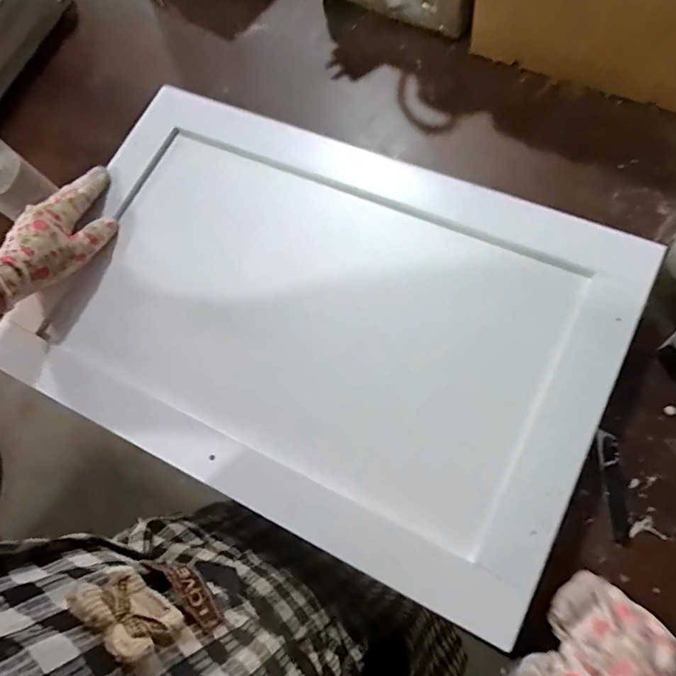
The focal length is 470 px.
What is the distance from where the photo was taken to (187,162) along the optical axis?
52.7 centimetres

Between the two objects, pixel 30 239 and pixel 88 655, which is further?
pixel 30 239

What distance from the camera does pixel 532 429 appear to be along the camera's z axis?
365mm

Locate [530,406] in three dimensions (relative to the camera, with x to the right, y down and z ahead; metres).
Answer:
(0.160, 0.057, 0.373)

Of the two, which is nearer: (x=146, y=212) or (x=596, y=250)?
(x=596, y=250)

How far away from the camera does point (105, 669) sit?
0.185 meters

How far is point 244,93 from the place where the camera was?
641mm

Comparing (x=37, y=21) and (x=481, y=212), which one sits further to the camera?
(x=37, y=21)

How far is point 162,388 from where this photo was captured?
1.423 ft

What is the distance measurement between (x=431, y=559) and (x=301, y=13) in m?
0.658

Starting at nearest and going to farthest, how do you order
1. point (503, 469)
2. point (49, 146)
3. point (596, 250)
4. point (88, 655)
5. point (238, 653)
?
point (88, 655) < point (238, 653) < point (503, 469) < point (596, 250) < point (49, 146)

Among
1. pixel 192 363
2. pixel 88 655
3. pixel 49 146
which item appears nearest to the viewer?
pixel 88 655

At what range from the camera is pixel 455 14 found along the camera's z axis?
54.2 centimetres

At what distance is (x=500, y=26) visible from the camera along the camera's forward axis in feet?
1.688

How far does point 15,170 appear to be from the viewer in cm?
54.2

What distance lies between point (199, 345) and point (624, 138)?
0.488 m

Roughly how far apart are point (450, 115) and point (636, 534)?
467mm

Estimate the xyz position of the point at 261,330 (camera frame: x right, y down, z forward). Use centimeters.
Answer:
(-7.3, -0.6, 45.8)

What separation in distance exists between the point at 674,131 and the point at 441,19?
287 mm

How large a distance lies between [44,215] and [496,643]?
1.771 ft

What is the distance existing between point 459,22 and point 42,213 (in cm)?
48.8

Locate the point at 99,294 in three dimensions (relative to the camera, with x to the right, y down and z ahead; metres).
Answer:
(-0.237, -0.041, 0.487)

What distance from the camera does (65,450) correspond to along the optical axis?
4.569 feet
